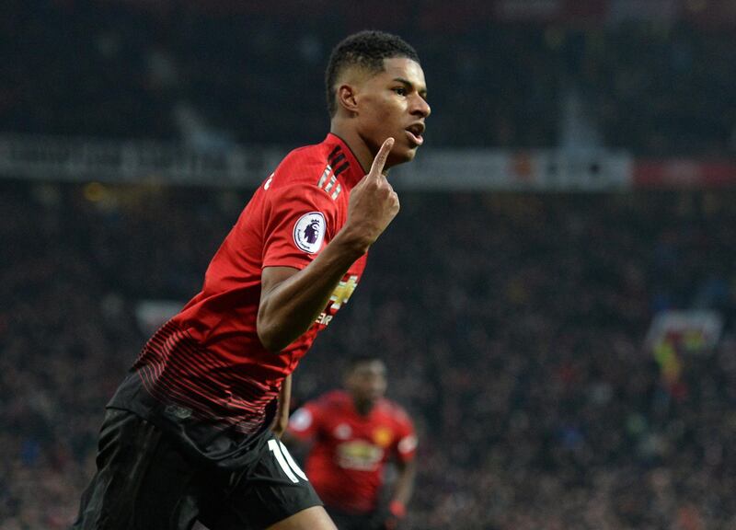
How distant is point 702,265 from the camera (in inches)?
2039

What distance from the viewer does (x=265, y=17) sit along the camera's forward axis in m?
59.4

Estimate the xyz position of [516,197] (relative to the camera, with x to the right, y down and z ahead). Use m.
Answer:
(4.24, -1.93, 59.22)

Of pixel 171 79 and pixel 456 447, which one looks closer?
pixel 456 447

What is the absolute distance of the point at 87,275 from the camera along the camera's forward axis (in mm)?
46875

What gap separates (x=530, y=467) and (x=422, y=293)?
13.6 m

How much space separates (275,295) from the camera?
17.7 ft

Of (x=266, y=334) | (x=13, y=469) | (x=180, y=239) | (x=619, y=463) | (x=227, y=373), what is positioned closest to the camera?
(x=266, y=334)

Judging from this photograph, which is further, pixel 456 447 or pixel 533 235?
pixel 533 235

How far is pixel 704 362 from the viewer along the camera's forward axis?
143 ft

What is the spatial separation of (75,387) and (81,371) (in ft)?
4.48

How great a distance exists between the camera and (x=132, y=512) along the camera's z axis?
643cm

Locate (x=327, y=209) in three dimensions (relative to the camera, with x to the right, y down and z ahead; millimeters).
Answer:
(-115, -157, 5840)

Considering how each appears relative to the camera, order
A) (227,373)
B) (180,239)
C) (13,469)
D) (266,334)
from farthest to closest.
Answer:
(180,239)
(13,469)
(227,373)
(266,334)

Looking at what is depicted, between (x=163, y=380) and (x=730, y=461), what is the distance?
1176 inches

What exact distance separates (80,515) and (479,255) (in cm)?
4709

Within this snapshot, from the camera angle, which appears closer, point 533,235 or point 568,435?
point 568,435

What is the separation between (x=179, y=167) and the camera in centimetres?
5297

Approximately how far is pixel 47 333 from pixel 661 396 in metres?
12.1

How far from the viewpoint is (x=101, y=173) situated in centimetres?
5241

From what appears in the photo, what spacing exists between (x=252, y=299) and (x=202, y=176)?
154 ft

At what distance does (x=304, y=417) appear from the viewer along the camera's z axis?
15.3 meters

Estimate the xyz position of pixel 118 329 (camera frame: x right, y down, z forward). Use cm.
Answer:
(-528, 137, 4391)
